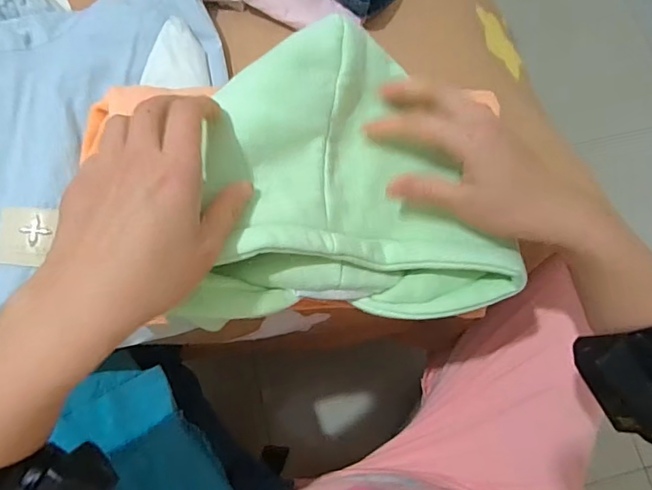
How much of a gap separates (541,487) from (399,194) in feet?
1.133

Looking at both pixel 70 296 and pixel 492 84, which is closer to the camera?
pixel 70 296

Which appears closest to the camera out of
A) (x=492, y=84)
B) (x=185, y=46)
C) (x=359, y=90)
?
(x=359, y=90)

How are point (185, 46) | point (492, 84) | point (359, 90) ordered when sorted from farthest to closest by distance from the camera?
1. point (492, 84)
2. point (185, 46)
3. point (359, 90)

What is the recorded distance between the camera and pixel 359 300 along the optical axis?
0.370 m

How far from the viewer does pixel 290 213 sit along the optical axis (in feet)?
1.078

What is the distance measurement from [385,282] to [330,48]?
174mm

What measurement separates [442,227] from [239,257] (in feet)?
0.497

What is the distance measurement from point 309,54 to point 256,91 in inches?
1.95

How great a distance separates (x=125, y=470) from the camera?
0.411 m

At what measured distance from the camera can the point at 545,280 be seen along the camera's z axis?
49.6cm

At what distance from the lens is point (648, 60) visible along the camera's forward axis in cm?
107.4

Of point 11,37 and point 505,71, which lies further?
point 505,71

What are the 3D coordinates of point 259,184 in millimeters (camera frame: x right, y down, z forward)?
(-44, -40, 330)

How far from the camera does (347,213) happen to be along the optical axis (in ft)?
1.168

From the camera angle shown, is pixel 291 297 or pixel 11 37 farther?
pixel 11 37

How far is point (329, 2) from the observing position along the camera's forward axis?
0.458 metres

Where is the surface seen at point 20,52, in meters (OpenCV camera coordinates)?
(-0.248, -0.156, 0.405)

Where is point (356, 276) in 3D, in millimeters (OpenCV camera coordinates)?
(22, 23, 357)

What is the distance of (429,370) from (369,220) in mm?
408

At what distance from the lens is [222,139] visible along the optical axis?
323mm

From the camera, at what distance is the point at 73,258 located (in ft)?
0.797

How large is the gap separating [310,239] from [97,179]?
131 millimetres
